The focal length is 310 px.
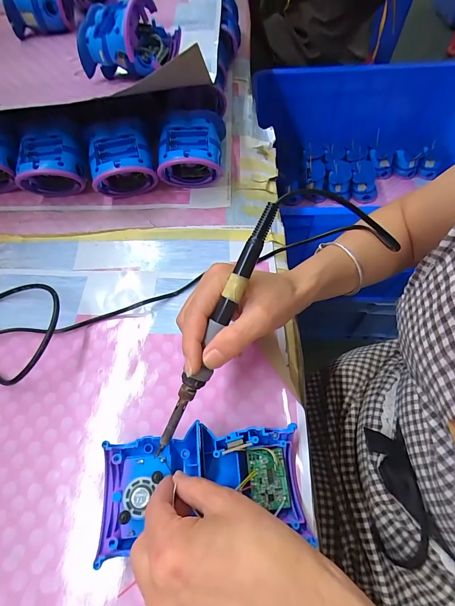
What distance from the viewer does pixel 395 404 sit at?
36.0 centimetres

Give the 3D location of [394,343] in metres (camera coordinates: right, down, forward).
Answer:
(0.255, 0.062, 0.469)

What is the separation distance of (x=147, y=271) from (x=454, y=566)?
431 mm

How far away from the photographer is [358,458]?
0.396m

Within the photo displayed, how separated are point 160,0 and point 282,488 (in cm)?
70.4

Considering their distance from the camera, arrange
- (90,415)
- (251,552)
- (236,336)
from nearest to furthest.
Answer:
1. (251,552)
2. (236,336)
3. (90,415)

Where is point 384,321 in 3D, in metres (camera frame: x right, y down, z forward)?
(0.517, 0.062, 1.006)

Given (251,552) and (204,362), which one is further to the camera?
(204,362)

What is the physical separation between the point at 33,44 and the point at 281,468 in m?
0.646

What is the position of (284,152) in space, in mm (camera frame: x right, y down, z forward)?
(156, -413, 839)

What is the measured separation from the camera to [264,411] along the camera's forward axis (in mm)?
288

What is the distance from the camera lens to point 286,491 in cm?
24.4

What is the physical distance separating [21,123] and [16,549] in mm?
455

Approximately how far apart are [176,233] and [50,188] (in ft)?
0.619

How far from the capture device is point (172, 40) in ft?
1.327

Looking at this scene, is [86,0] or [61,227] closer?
[61,227]

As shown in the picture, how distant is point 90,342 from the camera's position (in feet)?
1.074

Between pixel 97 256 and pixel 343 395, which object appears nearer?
pixel 97 256

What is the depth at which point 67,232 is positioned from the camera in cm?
39.7

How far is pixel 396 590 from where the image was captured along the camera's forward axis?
33.3 cm

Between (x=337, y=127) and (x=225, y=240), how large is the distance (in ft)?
2.161

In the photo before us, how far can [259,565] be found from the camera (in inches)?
6.13

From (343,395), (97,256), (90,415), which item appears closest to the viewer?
(90,415)
